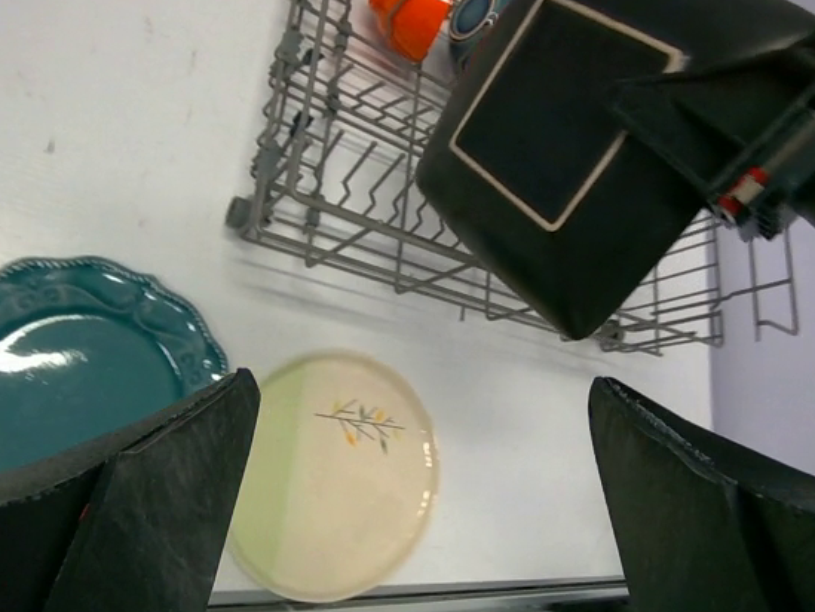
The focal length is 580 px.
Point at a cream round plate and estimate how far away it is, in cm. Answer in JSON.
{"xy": [336, 470], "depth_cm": 50.8}
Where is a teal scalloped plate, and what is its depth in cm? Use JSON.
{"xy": [76, 366], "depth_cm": 40.5}
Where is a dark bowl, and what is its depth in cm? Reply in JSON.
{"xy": [477, 9], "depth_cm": 57.6}
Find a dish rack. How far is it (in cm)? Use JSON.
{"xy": [343, 180], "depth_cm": 55.7}
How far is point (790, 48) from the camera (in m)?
0.230
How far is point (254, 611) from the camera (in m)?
0.454
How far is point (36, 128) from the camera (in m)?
0.421
